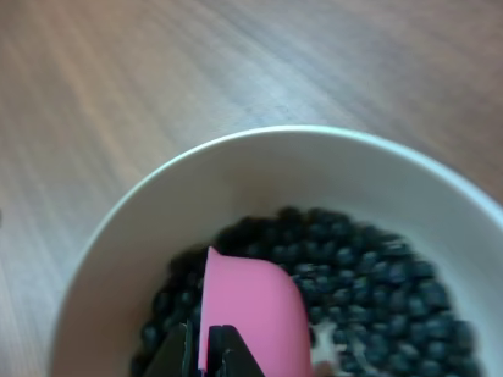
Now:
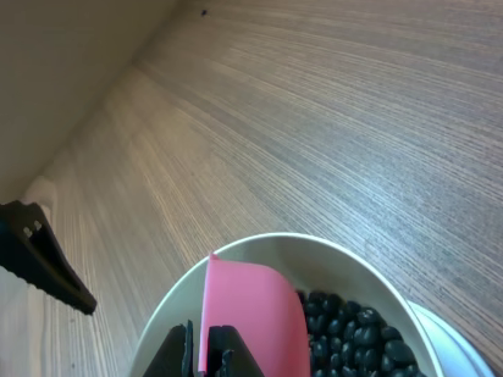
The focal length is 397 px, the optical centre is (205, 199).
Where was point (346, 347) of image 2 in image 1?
[361, 281]
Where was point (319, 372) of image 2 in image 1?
[316, 309]
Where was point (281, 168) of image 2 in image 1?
[245, 46]
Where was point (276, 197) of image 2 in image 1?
[237, 82]
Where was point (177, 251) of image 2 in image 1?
[100, 145]
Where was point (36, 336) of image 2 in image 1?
out of view
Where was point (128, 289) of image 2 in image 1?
[31, 186]
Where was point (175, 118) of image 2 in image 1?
out of view
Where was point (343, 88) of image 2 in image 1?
out of view
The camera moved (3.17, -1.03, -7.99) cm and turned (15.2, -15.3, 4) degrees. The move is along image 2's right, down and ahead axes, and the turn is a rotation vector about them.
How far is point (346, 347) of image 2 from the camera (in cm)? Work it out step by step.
In image 1: (361, 281)
Lens distortion: small
With the camera's turn undone = (361, 281) rotated by (-15.2, 15.3, -4) degrees = (540, 408)
Parallax in x = 540 - 346 = 194 px
Pixels from centre = 540 - 205 = 335 px
Depth = (focal length * move right - pixels from centre * move ahead) / parallax = (397 * 3.17 - 335 * (-7.99)) / 194 = (1258.49 - (-2676.65)) / 194 = 3935.14 / 194 = 20.3 cm
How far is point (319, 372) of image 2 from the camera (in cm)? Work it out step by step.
In image 1: (316, 309)
Lens distortion: small
With the camera's turn undone = (316, 309) rotated by (-15.2, 15.3, -4) degrees = (482, 445)
Parallax in x = 482 - 319 = 163 px
Pixels from centre = 482 - 205 = 277 px
Depth = (focal length * move right - pixels from centre * move ahead) / parallax = (397 * 3.17 - 277 * (-7.99)) / 163 = (1258.49 - (-2213.23)) / 163 = 3471.72 / 163 = 21.3 cm
